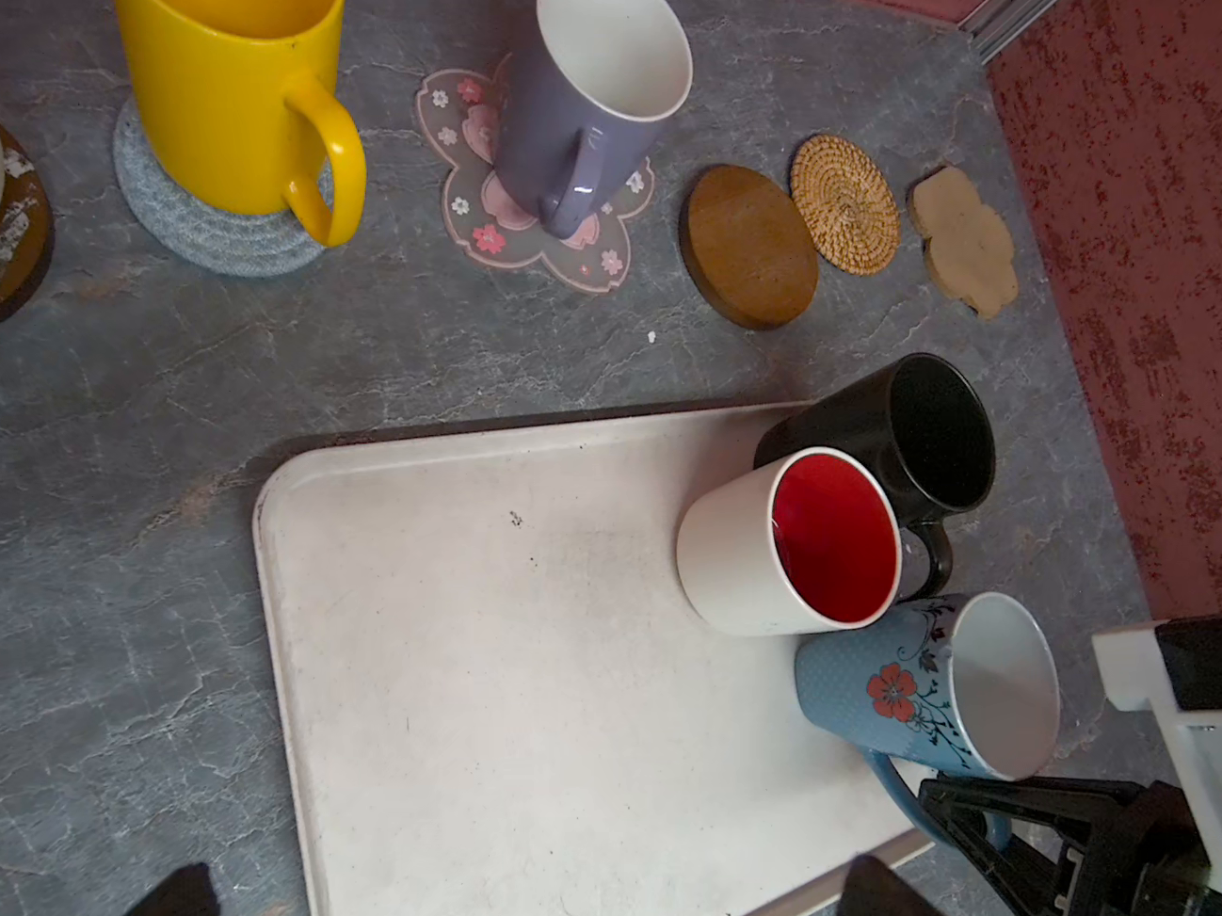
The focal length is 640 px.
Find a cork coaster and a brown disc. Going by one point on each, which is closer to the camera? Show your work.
Cork coaster: pixel (966, 240), depth ≈ 53.4 cm
Brown disc: pixel (750, 243), depth ≈ 43.1 cm
Depths: 43.1 < 53.4
Closer: brown disc
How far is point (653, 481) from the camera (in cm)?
37.6
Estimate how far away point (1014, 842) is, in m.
0.31
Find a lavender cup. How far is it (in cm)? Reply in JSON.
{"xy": [580, 131], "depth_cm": 31.0}
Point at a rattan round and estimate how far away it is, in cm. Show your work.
Position in the image: (845, 204)
Edge pixels: (814, 136), (878, 273)
Size in pixels = √((878 - 814)² + (273 - 136)²) = 151 px
Real size ≈ 11.0 cm
Depth = focal length · real size / size in pixels = 640 · 11.0 / 151 = 46.6 cm
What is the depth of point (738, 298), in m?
0.42
